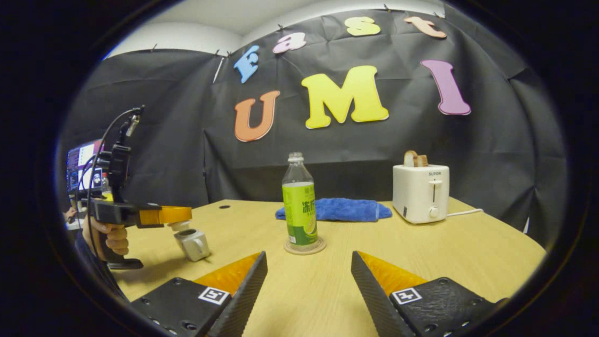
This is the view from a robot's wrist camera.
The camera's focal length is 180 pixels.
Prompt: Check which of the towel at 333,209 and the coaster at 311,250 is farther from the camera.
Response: Probably the towel.

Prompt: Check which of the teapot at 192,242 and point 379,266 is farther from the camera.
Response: Probably the teapot at 192,242.

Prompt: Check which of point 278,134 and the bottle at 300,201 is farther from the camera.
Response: Probably point 278,134.

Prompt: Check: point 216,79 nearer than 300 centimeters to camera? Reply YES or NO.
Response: YES

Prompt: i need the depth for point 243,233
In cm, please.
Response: Around 42.5 centimeters.

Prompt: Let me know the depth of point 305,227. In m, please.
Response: It's roughly 0.303 meters from the lens.

